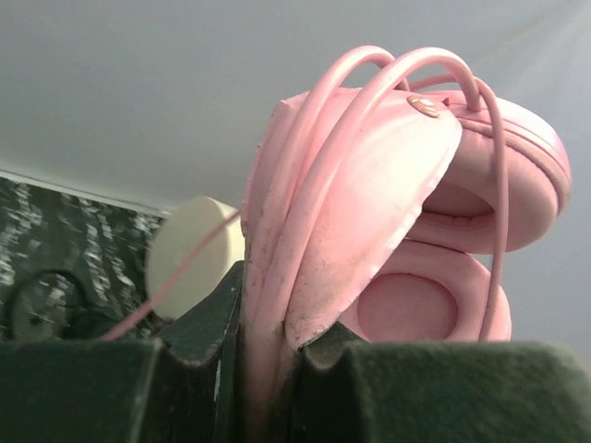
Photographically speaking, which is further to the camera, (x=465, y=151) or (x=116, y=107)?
(x=116, y=107)

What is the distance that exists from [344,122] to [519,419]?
80 mm

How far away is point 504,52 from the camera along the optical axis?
837 millimetres

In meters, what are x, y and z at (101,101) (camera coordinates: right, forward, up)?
(-0.320, 0.634, 0.198)

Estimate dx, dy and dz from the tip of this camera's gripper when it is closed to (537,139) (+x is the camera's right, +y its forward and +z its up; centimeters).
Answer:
(11.0, 1.9, 5.2)

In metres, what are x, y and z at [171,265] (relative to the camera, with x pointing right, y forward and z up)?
(-0.238, 0.748, -0.084)

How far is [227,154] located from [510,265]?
591 millimetres

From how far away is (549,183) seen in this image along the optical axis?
0.171 metres

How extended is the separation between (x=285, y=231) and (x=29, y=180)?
77.3cm

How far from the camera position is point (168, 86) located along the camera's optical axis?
661 millimetres

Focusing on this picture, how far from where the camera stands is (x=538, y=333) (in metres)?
0.686

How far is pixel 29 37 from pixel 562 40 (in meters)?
0.901

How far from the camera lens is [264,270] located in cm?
9.1

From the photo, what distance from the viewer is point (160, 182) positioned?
0.862 metres

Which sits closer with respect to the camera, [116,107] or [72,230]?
[116,107]

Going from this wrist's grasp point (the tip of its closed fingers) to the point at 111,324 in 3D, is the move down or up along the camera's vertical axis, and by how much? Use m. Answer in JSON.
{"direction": "down", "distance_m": 0.143}

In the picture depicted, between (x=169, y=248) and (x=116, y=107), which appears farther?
(x=169, y=248)

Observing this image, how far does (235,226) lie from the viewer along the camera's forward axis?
699 millimetres

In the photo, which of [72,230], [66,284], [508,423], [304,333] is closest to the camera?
[508,423]

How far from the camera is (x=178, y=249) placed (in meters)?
0.748

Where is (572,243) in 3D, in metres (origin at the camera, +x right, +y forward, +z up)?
(0.460, 0.690, -0.036)

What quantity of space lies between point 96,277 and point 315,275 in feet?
2.379

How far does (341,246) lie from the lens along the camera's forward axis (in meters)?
0.092

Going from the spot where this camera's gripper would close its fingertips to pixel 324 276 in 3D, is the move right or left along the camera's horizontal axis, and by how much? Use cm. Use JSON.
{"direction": "right", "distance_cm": 1.9}

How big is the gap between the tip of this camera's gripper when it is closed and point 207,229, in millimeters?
582

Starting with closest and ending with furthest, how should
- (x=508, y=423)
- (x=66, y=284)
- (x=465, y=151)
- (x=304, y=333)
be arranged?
(x=508, y=423)
(x=304, y=333)
(x=465, y=151)
(x=66, y=284)

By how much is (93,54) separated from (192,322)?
23.92 inches
